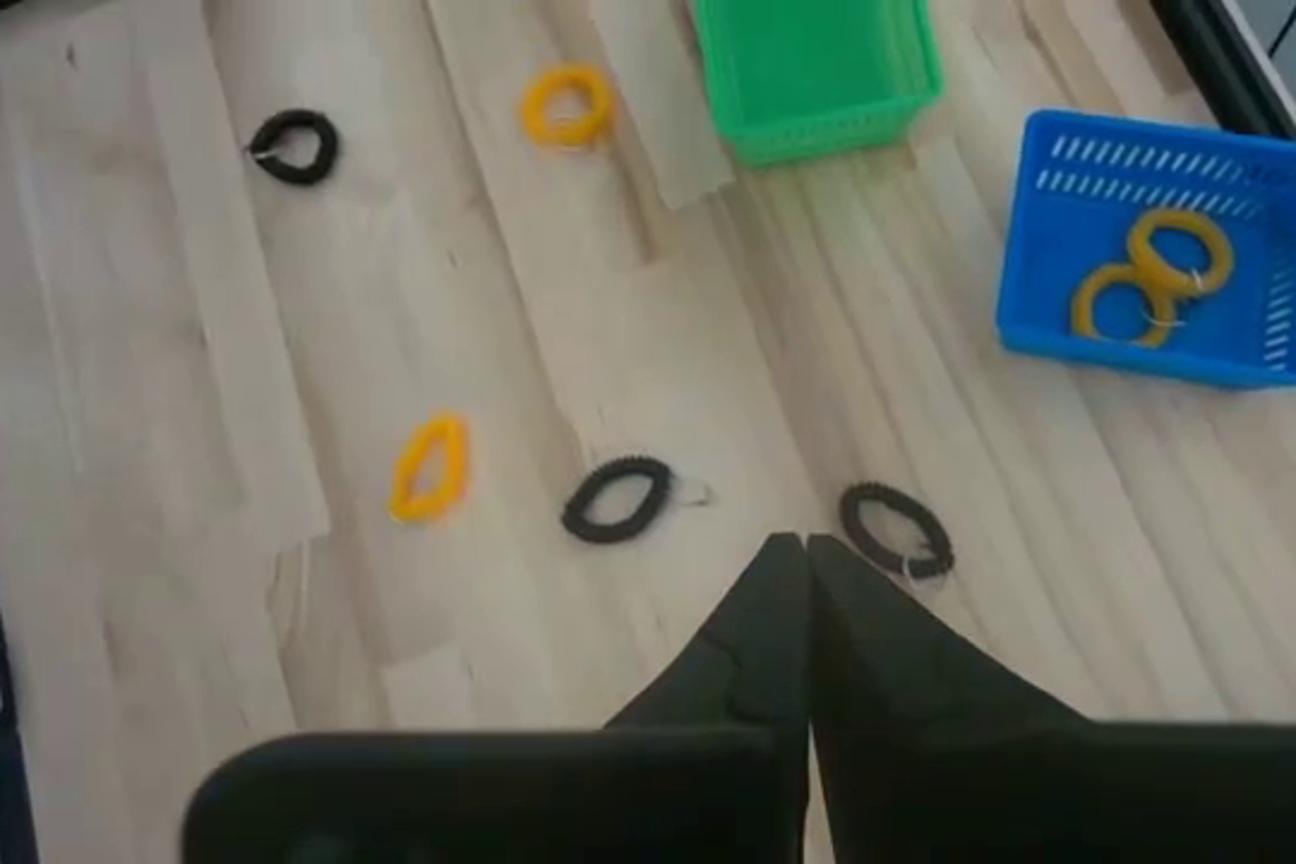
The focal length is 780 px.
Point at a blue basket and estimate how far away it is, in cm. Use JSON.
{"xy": [1268, 334], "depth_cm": 38.3}
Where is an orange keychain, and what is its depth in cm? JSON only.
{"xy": [414, 507], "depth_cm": 41.7}
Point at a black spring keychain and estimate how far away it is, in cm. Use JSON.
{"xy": [920, 567], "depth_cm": 38.5}
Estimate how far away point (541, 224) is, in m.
0.443
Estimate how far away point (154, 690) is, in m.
0.413
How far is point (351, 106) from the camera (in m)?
0.470
